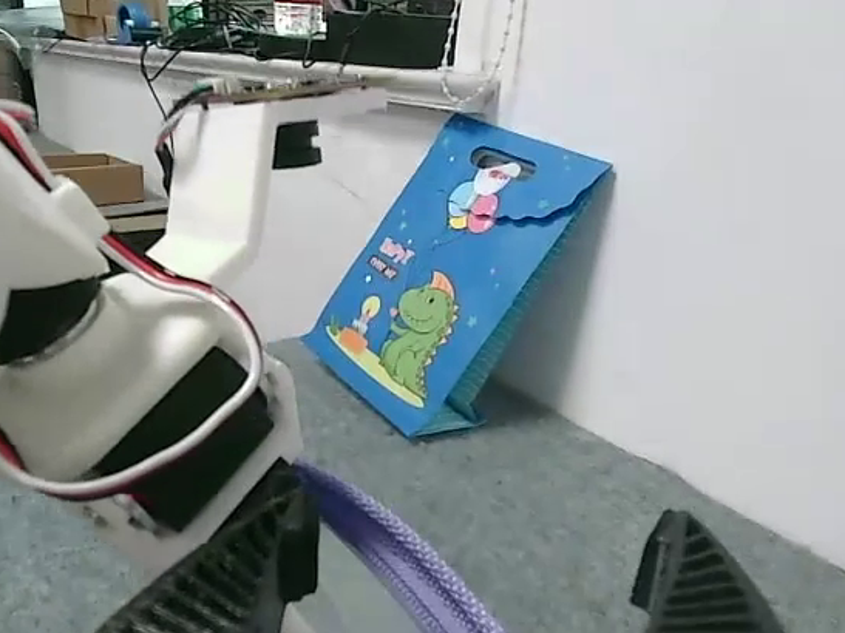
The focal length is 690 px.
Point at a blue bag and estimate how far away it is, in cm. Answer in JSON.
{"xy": [467, 278], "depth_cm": 57.4}
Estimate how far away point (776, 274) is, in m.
0.450
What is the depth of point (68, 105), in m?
1.584
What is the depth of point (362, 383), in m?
0.612
